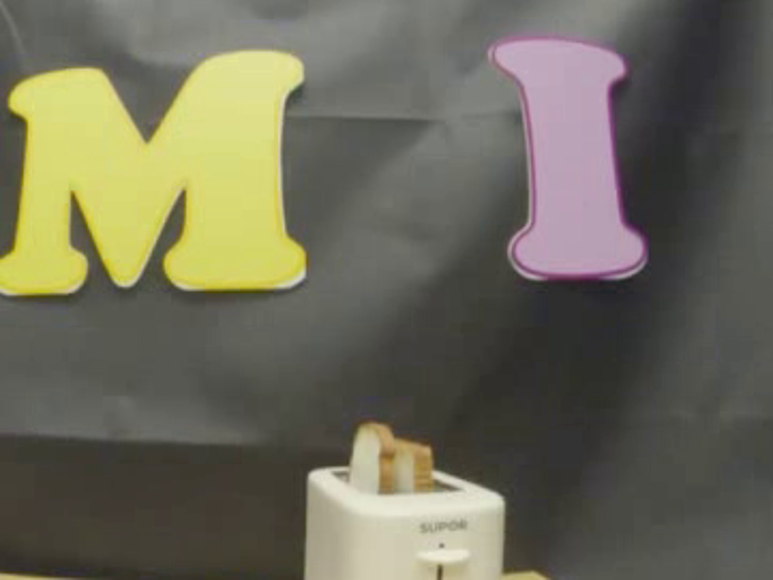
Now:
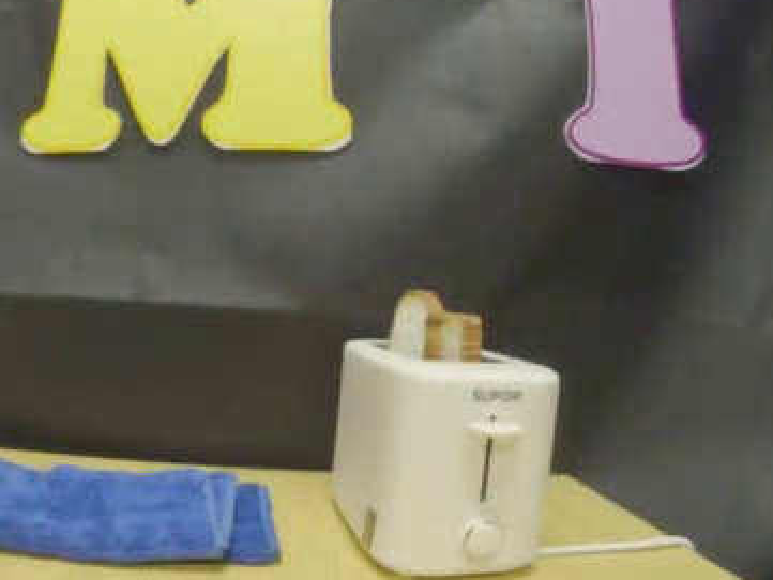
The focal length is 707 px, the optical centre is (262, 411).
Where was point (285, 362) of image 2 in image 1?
[255, 489]
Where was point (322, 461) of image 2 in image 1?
[294, 577]
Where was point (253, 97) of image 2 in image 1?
[210, 237]
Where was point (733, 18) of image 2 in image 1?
[671, 111]
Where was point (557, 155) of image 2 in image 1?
[502, 275]
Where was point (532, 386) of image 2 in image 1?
[477, 513]
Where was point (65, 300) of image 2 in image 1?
[44, 434]
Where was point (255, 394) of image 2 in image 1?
[228, 519]
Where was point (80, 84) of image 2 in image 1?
[47, 225]
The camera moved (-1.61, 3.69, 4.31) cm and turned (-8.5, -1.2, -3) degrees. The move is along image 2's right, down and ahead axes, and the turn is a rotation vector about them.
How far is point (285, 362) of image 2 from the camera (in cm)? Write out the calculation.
Same point in image 1: (255, 489)
Lens distortion: too large to triangulate
Depth ≈ 71.3 cm
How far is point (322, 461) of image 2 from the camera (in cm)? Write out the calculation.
Same point in image 1: (294, 577)
Lens distortion: too large to triangulate
Depth ≈ 74.0 cm
